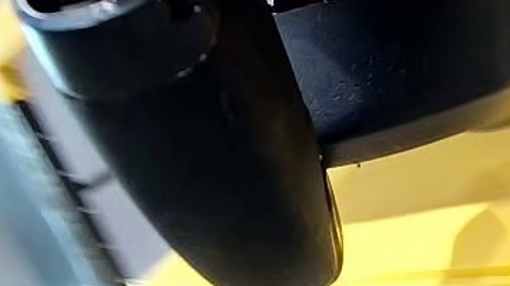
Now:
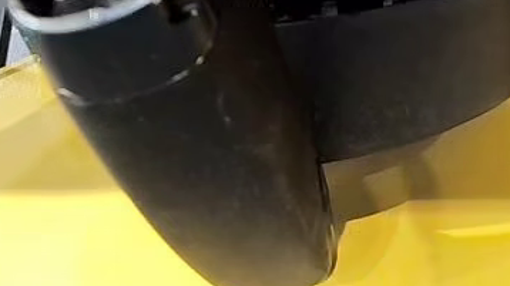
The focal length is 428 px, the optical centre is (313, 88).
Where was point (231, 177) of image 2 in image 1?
on the gripper
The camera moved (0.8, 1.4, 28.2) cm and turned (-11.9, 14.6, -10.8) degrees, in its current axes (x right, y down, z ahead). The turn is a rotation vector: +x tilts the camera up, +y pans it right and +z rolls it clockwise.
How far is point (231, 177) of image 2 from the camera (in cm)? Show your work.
Same point in image 1: it moves with the camera, so can't triangulate
Estimated depth ≈ 6.0 cm
